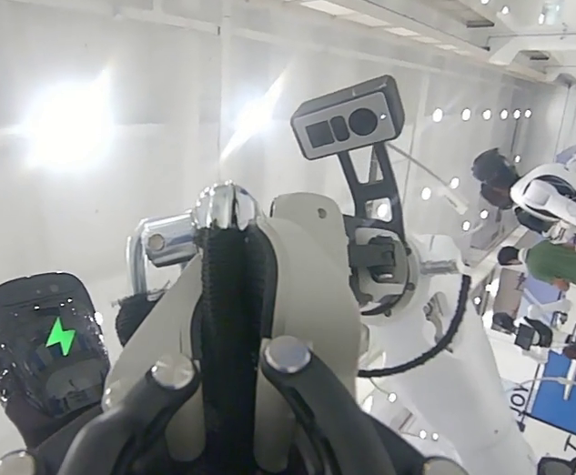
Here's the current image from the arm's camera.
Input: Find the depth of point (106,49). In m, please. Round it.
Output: ~3.3 meters
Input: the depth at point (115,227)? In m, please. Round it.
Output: ~3.6 meters
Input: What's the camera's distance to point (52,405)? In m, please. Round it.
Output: ~0.5 meters
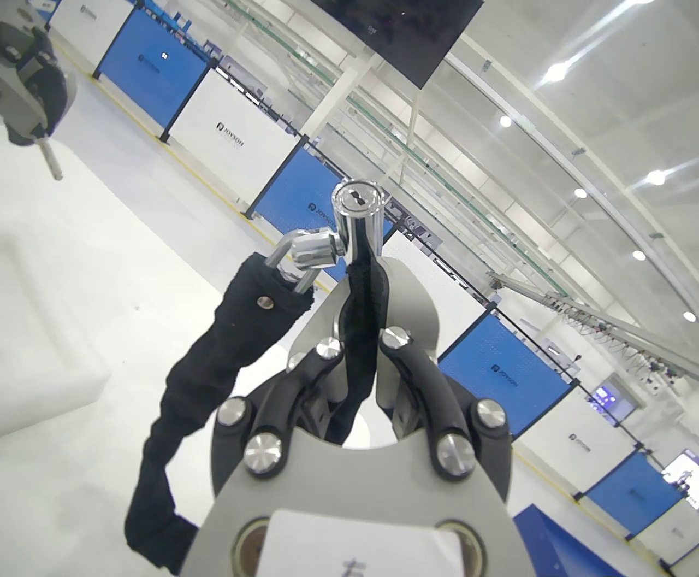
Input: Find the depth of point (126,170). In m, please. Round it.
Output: ~1.9 meters
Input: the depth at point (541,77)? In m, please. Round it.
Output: ~3.3 meters
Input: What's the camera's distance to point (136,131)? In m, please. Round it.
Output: ~2.7 meters
